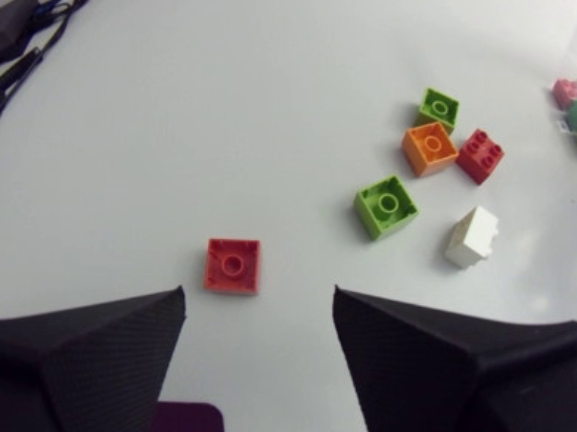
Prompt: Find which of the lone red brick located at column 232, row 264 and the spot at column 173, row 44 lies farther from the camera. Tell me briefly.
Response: The spot at column 173, row 44 is deeper.

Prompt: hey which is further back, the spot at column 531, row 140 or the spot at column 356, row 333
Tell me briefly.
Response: That's the spot at column 531, row 140.

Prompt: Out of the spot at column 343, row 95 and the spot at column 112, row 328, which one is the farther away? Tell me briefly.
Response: The spot at column 343, row 95 is the farther one.

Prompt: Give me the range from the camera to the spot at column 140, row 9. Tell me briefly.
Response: Its depth is about 33.8 cm.

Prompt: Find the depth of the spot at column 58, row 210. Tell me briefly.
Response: The camera is 23.6 cm from the spot at column 58, row 210.

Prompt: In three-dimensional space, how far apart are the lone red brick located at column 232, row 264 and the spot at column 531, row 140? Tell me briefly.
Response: Straight line: 29.8 cm.

